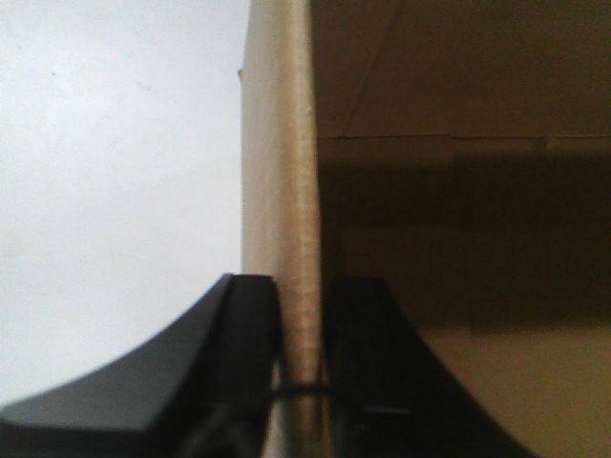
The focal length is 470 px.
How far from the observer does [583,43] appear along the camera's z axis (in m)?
0.25

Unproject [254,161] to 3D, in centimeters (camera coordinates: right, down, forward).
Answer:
(-1.6, -1.9, 18.8)

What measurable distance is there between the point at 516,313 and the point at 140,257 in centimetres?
27.4

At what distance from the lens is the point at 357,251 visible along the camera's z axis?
0.34m

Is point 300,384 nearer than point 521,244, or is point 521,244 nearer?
point 300,384

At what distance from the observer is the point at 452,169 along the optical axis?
367mm

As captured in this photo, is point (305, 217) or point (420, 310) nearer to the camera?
point (305, 217)

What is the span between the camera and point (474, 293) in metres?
0.34

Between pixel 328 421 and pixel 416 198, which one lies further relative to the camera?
pixel 416 198

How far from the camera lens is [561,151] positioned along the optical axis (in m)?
0.39

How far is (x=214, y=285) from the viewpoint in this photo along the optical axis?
0.379ft

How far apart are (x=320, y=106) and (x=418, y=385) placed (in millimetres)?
229

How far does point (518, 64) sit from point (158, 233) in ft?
0.85

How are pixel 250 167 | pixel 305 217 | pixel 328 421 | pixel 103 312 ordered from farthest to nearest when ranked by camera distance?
pixel 103 312, pixel 250 167, pixel 305 217, pixel 328 421

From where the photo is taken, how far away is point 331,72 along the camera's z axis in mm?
243

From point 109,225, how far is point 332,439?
30.7 cm

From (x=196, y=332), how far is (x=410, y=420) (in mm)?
43

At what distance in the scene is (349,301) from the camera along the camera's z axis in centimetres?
10.1

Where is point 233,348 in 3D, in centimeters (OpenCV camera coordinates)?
(-1.2, 2.7, 9.2)

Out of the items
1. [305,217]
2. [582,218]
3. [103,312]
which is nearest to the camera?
[305,217]

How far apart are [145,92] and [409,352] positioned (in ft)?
1.13

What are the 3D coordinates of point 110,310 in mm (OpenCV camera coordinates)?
(-126, 71, 325)

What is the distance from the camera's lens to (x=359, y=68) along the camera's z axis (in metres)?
0.24
